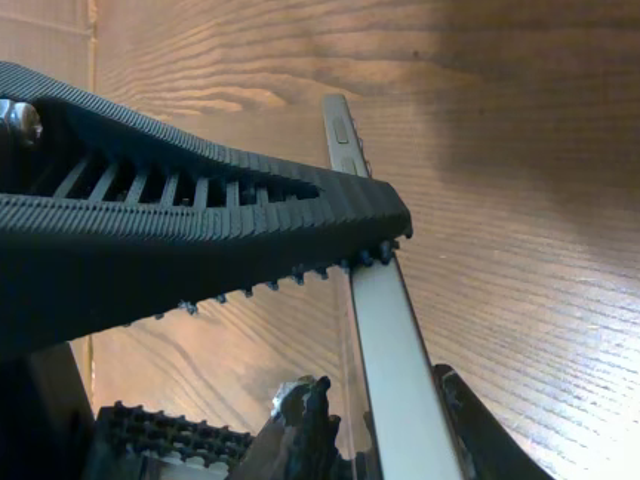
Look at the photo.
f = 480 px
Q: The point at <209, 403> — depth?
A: 44.7 cm
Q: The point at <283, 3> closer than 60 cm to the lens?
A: yes
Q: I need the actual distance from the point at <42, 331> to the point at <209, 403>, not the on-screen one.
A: 42.5 cm
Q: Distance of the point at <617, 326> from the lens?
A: 16.8 cm
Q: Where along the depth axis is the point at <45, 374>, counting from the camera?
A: 11.3 cm
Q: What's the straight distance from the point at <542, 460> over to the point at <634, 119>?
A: 14.0 cm
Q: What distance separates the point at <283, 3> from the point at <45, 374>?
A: 29.5 cm
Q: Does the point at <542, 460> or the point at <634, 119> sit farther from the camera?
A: the point at <542, 460>
